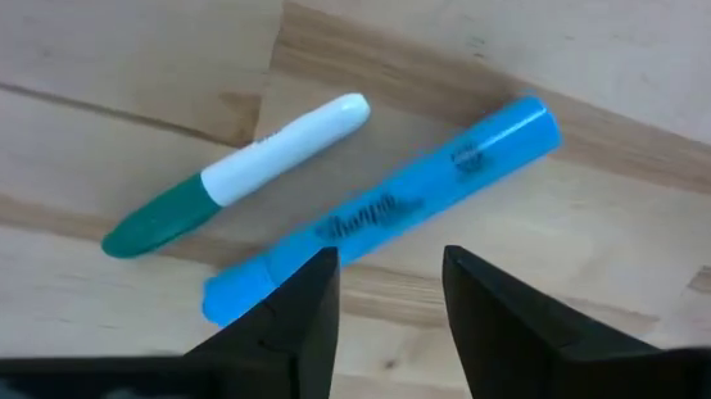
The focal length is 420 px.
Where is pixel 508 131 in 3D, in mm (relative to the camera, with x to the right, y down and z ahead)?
(42, -18, 112)

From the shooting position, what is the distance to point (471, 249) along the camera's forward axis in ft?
0.49

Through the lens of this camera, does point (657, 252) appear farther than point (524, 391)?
Yes

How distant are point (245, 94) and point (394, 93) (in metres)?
0.04

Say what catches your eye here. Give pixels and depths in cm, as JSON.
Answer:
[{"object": "green-and-white marker", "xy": [240, 180], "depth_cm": 11.6}, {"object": "blue marker", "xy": [388, 213], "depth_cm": 12.0}]

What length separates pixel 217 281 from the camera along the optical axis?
0.13m

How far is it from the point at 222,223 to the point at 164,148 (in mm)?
29

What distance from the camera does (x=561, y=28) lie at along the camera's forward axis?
11.6 centimetres

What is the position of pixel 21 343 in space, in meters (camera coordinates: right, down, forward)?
(-0.119, 0.051, 0.148)

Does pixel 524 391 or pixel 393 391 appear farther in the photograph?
pixel 393 391

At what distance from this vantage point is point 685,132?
0.13 m

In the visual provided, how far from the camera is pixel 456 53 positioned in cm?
11.6

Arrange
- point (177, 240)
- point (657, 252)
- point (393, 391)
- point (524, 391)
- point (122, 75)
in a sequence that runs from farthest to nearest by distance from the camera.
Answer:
1. point (393, 391)
2. point (657, 252)
3. point (177, 240)
4. point (122, 75)
5. point (524, 391)

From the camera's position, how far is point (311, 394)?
73mm

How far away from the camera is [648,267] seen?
0.16 metres

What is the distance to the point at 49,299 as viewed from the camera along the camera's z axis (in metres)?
0.14

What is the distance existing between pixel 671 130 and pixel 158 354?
0.643ft
